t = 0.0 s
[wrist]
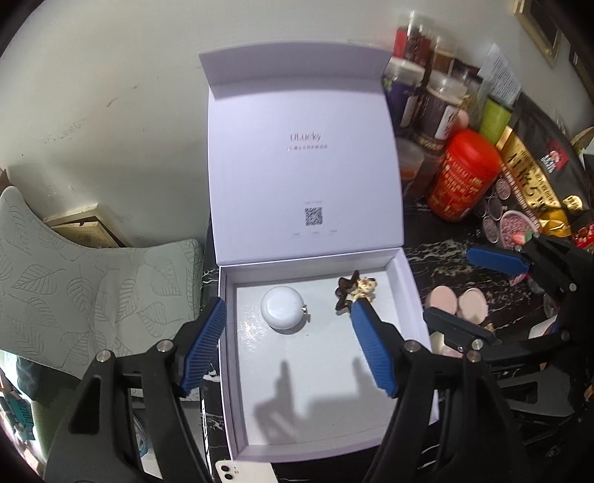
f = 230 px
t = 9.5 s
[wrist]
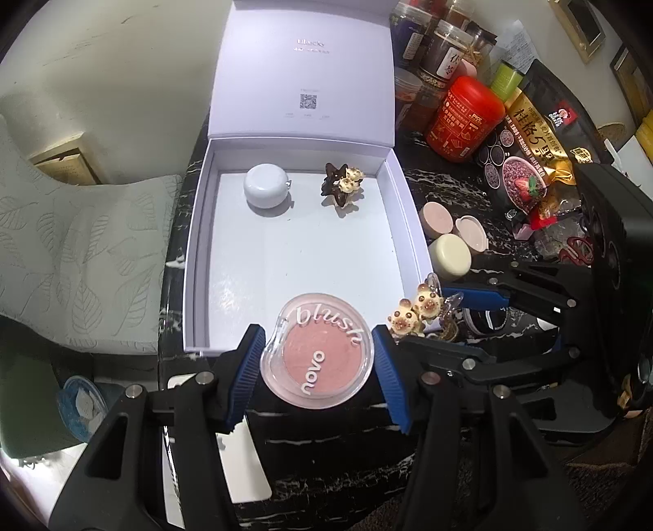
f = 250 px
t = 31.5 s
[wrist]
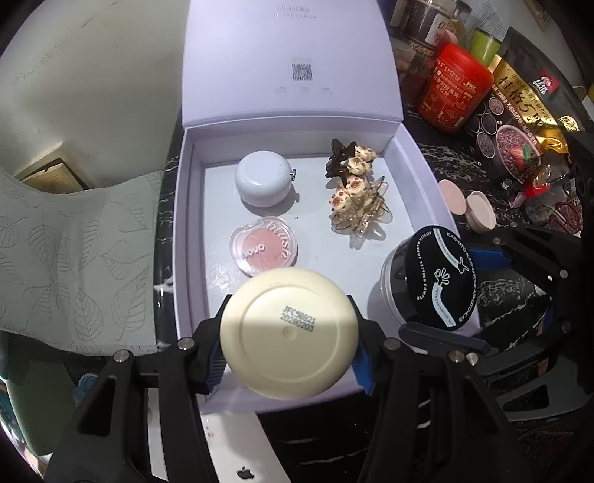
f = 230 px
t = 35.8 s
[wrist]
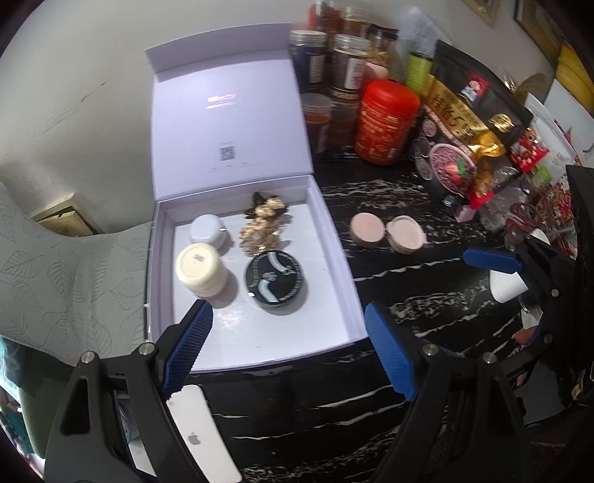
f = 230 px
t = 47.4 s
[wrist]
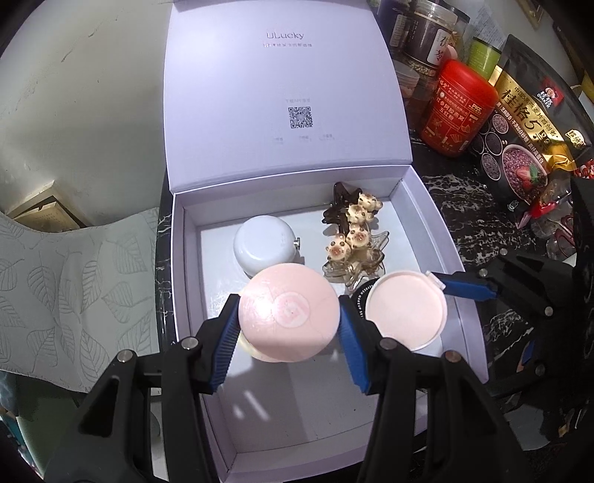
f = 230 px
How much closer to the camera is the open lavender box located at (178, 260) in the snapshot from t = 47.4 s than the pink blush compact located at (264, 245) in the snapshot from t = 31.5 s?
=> 1.5 inches.
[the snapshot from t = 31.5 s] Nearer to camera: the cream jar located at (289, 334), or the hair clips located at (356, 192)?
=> The cream jar.
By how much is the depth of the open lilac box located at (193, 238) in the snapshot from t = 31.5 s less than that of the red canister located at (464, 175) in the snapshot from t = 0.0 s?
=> 3.8 inches.
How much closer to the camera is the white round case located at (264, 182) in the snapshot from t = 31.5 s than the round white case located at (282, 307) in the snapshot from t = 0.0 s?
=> 2.7 inches.
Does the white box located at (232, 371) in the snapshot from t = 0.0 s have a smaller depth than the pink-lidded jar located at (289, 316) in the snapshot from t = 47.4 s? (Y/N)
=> N.
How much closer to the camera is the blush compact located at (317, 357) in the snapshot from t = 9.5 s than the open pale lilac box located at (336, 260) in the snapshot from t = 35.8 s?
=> 6.2 inches.
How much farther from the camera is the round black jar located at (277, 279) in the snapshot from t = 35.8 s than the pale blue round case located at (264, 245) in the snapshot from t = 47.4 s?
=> 3.4 inches.
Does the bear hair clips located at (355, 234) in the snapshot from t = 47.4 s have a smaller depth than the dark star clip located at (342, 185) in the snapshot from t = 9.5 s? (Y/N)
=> Y.
